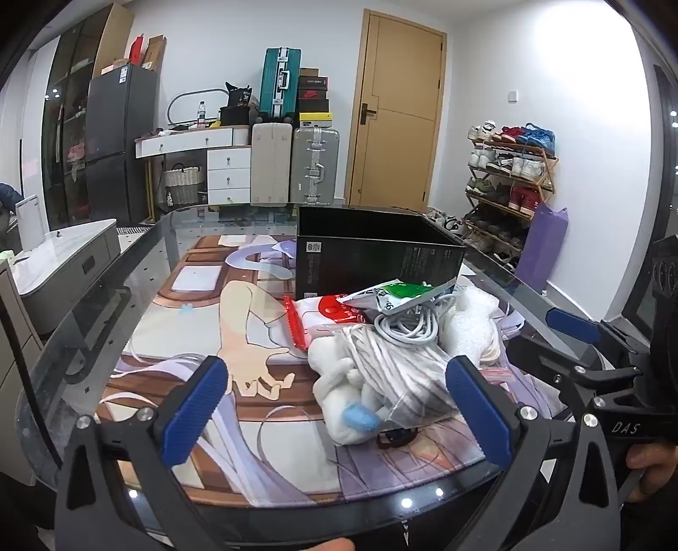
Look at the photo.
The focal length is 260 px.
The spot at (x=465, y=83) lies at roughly 5.7 ft from the camera.
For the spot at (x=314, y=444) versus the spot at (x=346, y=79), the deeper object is the spot at (x=346, y=79).
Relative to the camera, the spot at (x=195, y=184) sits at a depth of 5.7 ft.
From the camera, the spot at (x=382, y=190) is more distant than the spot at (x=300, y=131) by 2.8 ft.
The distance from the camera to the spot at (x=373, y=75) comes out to 6.2 ft.
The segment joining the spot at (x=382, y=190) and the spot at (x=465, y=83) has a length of 4.9 ft.
